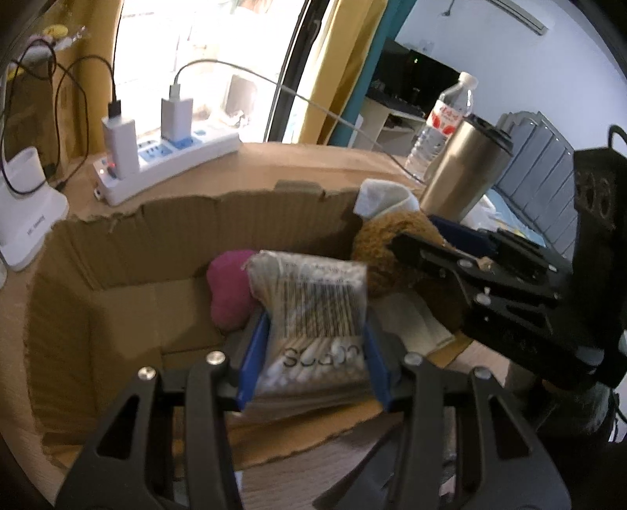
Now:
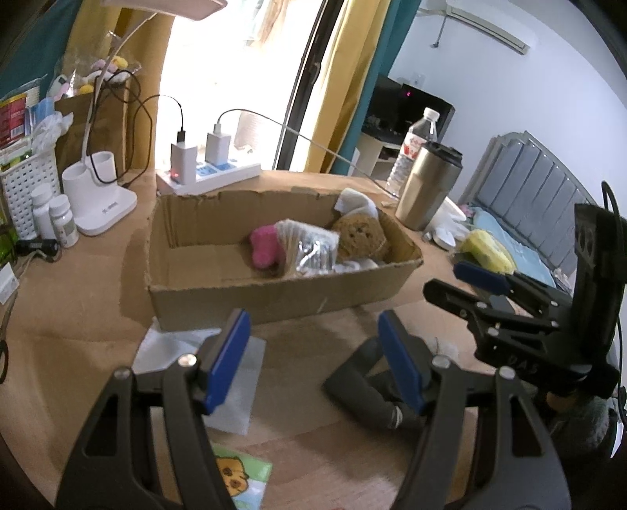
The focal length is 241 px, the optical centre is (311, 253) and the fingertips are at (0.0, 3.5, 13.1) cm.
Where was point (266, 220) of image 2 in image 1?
[232, 240]
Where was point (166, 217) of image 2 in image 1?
[70, 251]
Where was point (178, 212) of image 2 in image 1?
[85, 242]
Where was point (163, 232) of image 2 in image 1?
[72, 271]
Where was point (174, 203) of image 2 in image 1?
[76, 231]
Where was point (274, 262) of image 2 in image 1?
[247, 321]
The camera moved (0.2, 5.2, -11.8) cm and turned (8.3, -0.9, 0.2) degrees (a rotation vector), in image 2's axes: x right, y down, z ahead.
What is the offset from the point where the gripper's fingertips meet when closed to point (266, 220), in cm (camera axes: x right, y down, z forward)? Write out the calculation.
In image 1: (232, 240)
Lens distortion: small
Without the rotation = (232, 240) rotated by (-8.3, 0.9, -0.2) degrees = (236, 275)
Shift in y = 275 - 220 = 55 px
Pixels from centre = 275 - 253 = 22 px
Depth = (focal length · move down - pixels from centre · move ahead) / shift = (241 · 5.2 - 22 · (-11.8)) / 55 = (1253.2 - (-259.6)) / 55 = 1512.8 / 55 = 27.5 cm
Right of the camera = (x - centre x) · depth / focal length = (266 - 311) · 27.5 / 241 = -5.1 cm
Down from the camera = (y - centre y) · depth / focal length = (220 - 253) · 27.5 / 241 = -3.8 cm
Offset = (right, down, depth) - fingertips = (-5.1, -3.8, 27.5) - (0.0, 3.5, 13.1) = (-5.1, -7.3, 14.4) cm
If I closed now, would that point be between the fingertips? no
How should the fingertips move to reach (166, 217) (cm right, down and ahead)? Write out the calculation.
In image 1: (70, 251)
Lens distortion: too large to triangulate
Depth ≈ 21.3 cm
Right of the camera ≈ -14.9 cm
Down from the camera ≈ -3.7 cm
Offset = (right, down, depth) - fingertips = (-14.9, -3.7, 21.3) - (0.0, 3.5, 13.1) = (-14.9, -7.2, 8.2) cm
If I closed now, would that point be between the fingertips? no
